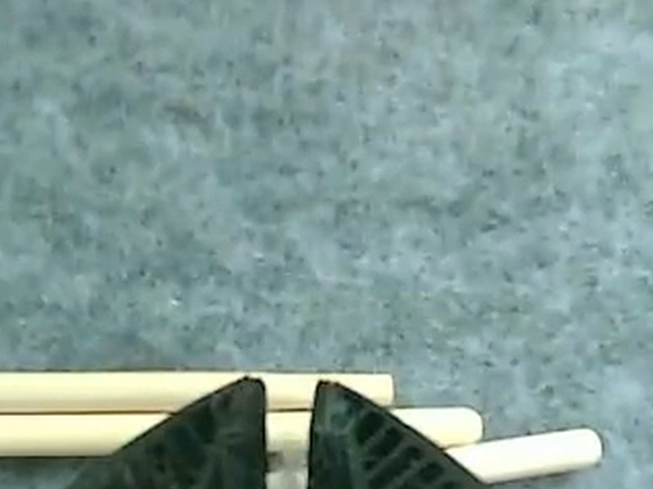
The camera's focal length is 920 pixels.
<question>From the viewpoint of this shot, is point 333,165 under 0.3 m away?</question>
<answer>yes</answer>
<question>Range to point 584,224?</question>
<answer>approximately 0.145 m</answer>
<question>How far back from the lens is point 74,280?</question>
<answer>approximately 0.138 m</answer>
<question>Depth to point 146,99, please.</question>
<answer>approximately 0.143 m</answer>
<question>Give the depth of point 364,183 relative to the camera.</question>
<answer>approximately 0.143 m</answer>
<question>Depth to point 627,204, please.</question>
<answer>approximately 0.146 m</answer>
<question>Guess how far point 216,319 is from the lens.</question>
<answer>approximately 0.139 m</answer>
